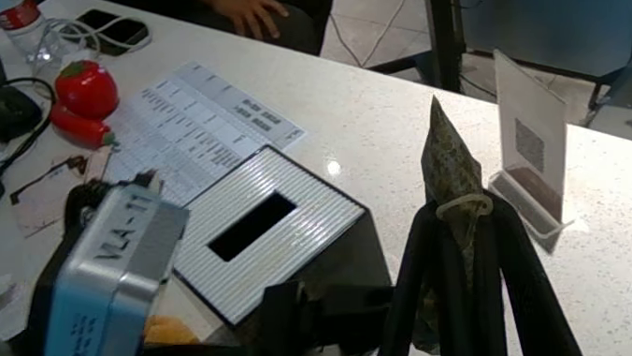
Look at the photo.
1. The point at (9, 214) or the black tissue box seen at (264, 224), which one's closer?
the black tissue box seen at (264, 224)
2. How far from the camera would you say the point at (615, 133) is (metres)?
roughly 1.433 m
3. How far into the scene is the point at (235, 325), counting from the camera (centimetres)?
roughly 41.7 cm
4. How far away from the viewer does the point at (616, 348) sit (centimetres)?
roughly 46.7 cm
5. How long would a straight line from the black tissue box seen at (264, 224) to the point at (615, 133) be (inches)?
roughly 49.0 in
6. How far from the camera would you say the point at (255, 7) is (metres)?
roughly 1.297 m
